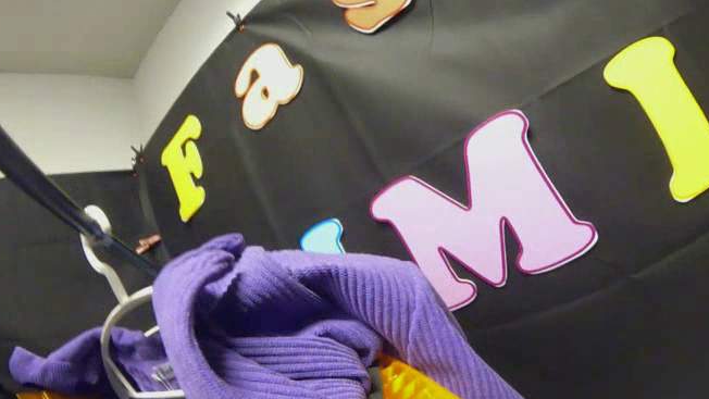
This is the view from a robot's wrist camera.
i need the depth for the spot at (621,203)
(Unit: centimetres) Spell it out. forty-one centimetres
Which of the spot at (463,42) and the spot at (570,322) is the camera farther from? the spot at (463,42)
Between the spot at (523,185) and the spot at (446,128), how much farther out is the latter? (Unit: centimetres) Spell it out. eight centimetres
How much distance separates the camera from the spot at (171,36)? (Unit: centimetres) Spell it out. one hundred sixty-seven centimetres
The spot at (71,113) — depth? (Unit: centimetres) Spell it out. one hundred forty-seven centimetres
